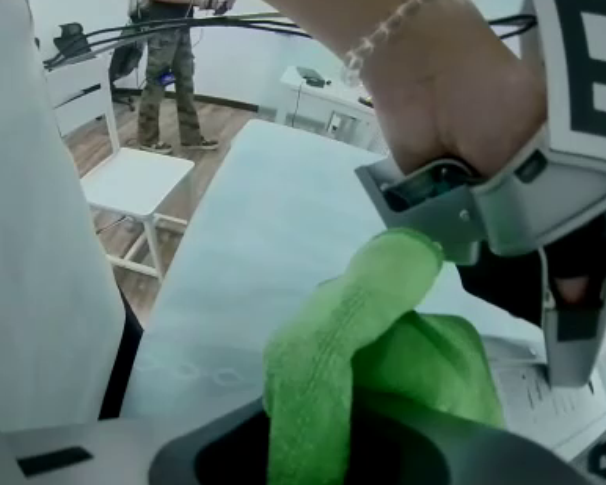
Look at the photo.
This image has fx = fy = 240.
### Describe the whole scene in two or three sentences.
A wrist-level view looks over a pale table, with a green cloth in front and a hand wearing a beaded bracelet holding a grey device on the right. Behind the table are a white chair on a wood-look floor, a person in camouflage trousers and a white desk against the wall.

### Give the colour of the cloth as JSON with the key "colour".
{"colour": "green"}

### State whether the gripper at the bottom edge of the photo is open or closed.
It looks open.

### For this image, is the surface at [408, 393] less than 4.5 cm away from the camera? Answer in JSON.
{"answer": false}

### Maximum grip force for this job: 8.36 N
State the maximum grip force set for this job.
8.36 N

